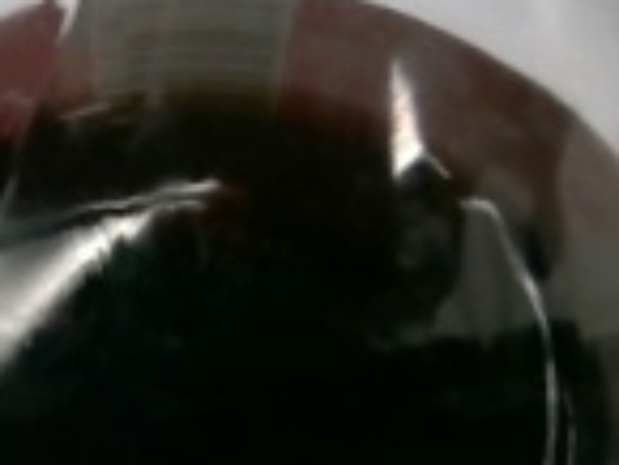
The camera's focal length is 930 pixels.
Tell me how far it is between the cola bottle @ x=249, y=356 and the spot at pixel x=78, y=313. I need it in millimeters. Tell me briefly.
distance from the cola bottle @ x=249, y=356 to the spot at pixel x=78, y=313 is roughly 12 millimeters
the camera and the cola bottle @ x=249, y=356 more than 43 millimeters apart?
Yes.
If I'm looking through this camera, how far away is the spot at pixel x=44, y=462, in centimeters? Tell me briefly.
From where the picture was taken, the spot at pixel x=44, y=462 is about 6.0 centimeters away.
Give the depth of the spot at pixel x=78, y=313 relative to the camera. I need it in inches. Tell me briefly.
From where the picture was taken, the spot at pixel x=78, y=313 is about 2.4 inches away.
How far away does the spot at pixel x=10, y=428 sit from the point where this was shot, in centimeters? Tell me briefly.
The spot at pixel x=10, y=428 has a depth from the camera of 6.1 centimeters.
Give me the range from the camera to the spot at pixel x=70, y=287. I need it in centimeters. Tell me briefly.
Seen from the camera, the spot at pixel x=70, y=287 lies at a depth of 6.2 centimeters.
